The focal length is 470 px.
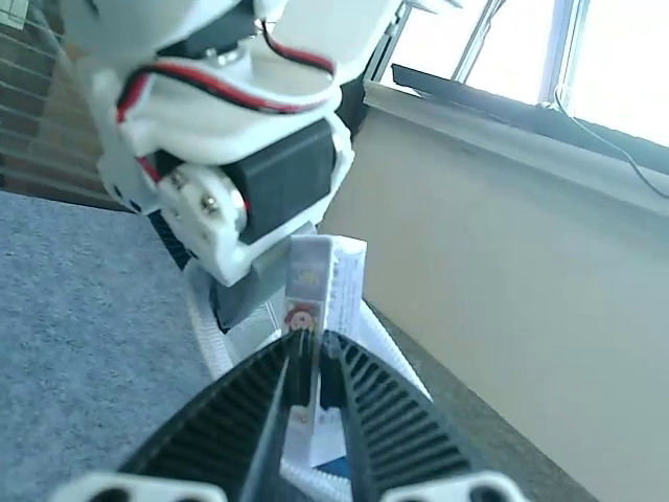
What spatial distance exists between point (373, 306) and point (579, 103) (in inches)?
23.14

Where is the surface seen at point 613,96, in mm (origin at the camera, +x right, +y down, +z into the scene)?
(471, -274, 838)

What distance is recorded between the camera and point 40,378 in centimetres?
27.3

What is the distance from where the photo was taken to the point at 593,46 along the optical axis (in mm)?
859

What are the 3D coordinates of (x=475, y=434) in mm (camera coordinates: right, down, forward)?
(116, 166, 429)

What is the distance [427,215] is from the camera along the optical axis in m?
0.598

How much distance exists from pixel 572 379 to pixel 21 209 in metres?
0.554

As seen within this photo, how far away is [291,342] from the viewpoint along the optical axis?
0.404ft

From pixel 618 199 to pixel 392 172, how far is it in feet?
0.963

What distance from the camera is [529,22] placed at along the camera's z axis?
830mm

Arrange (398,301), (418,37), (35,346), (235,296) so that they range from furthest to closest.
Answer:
(418,37), (398,301), (35,346), (235,296)

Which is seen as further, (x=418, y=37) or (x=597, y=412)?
(x=418, y=37)

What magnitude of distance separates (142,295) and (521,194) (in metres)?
0.390

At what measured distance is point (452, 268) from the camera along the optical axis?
56.0 cm

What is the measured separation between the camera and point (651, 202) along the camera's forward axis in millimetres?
390

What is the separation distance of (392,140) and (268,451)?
60.6cm

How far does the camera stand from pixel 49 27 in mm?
506

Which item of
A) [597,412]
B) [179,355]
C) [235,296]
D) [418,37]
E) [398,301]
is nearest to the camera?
[235,296]

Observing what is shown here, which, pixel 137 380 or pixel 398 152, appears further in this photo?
pixel 398 152

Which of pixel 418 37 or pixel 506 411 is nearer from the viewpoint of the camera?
pixel 506 411

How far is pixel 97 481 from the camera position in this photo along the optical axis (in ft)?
0.227

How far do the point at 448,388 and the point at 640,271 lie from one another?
8.34 inches

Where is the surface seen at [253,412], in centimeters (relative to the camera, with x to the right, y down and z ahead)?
(-1.9, 3.3, 9.6)
